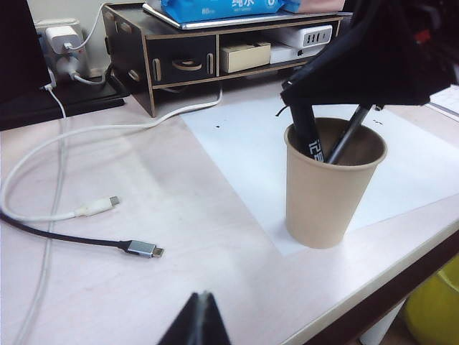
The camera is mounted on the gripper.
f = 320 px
**How much does the wrist need to advance for the fingertips to be even with the blue wipes pack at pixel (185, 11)? Report lengths in millimeters. Just the number.**
414

**Q: lateral offset of the cup from the end effector's fingertips. Report lengths in millimeters.**
right: 72

**Estimate how far the blue wipes pack sits to the left or right of the gripper tips. Report lengths in millimeters.**
left: 61

**Give the along-axis distance from the fingertip plane to the cup. Report lengths in millimeters. Just the number.**
133

